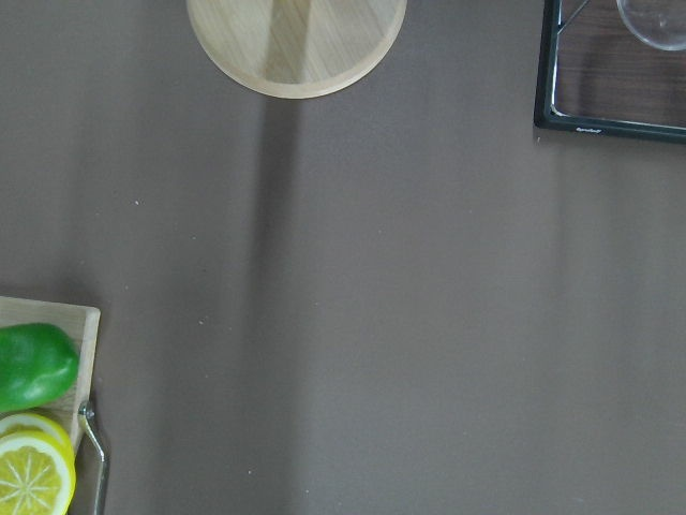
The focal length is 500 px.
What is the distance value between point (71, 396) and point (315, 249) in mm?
180

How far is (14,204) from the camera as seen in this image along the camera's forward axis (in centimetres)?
33.6

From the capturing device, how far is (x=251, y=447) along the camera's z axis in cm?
32.6

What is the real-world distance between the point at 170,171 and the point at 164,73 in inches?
2.70

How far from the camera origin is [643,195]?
33.6 centimetres

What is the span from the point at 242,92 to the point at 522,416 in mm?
288

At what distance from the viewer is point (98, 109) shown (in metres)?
0.340

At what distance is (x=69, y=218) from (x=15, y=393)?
120 millimetres

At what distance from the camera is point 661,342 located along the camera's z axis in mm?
330

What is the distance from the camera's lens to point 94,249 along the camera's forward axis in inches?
13.16

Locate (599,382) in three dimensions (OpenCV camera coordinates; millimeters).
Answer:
(169, 84, 328)

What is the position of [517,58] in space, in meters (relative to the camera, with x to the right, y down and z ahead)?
(0.119, -0.136, 0.342)

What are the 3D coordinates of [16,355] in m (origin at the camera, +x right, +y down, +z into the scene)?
(-0.180, 0.055, 0.271)

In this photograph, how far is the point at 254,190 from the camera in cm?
33.7

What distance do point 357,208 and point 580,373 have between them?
0.605 feet

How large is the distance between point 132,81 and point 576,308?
1.113ft

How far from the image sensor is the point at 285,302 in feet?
1.089

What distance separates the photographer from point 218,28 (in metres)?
0.333
